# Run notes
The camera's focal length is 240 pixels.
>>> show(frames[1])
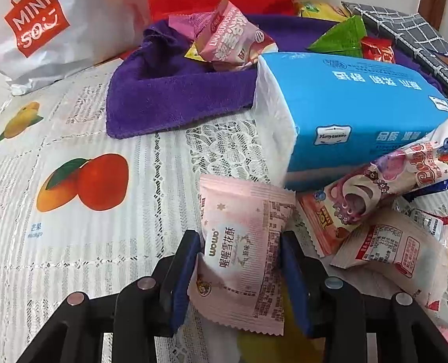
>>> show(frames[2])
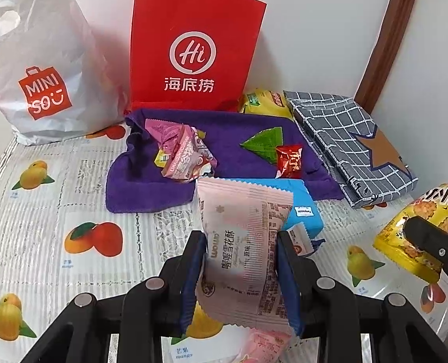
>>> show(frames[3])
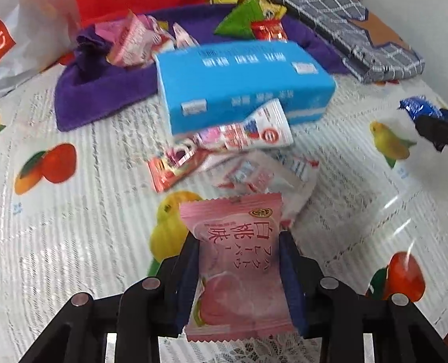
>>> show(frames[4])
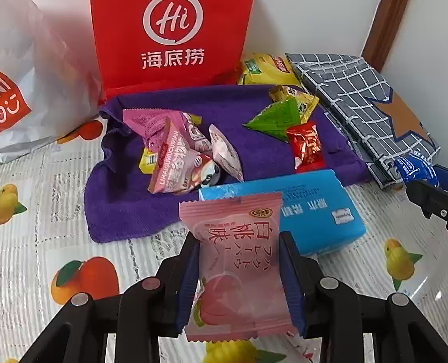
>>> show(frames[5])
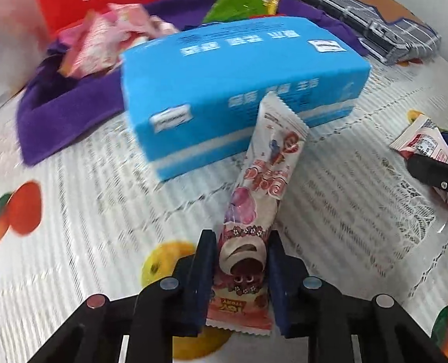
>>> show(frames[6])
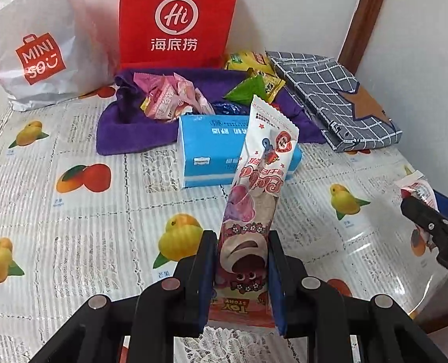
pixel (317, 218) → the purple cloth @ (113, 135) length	0.308 metres
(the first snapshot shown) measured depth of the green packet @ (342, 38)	0.236 metres
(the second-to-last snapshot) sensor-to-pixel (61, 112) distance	0.155 metres
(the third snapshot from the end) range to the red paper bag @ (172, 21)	0.277 metres
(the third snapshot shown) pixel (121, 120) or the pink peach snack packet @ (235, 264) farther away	Pixel (121, 120)
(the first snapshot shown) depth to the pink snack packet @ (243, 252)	0.109 metres
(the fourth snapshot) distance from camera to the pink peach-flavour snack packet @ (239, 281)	0.095 metres
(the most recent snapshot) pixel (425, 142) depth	0.496 metres
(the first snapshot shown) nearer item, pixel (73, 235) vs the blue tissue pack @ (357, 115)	The blue tissue pack @ (357, 115)
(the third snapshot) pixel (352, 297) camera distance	0.062 metres
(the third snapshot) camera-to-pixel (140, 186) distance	0.192 metres
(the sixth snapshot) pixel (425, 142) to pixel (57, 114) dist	0.883 metres
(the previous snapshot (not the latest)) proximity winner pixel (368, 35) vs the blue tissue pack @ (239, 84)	The blue tissue pack @ (239, 84)
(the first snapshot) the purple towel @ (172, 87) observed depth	0.166 metres
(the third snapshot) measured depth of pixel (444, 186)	0.206 metres
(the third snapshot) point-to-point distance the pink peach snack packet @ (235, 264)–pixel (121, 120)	0.199 metres
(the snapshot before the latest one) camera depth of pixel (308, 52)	0.126 metres
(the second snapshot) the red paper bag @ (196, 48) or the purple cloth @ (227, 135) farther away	The purple cloth
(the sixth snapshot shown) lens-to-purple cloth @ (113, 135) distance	0.317 metres
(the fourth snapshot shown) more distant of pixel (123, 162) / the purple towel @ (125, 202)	Pixel (123, 162)
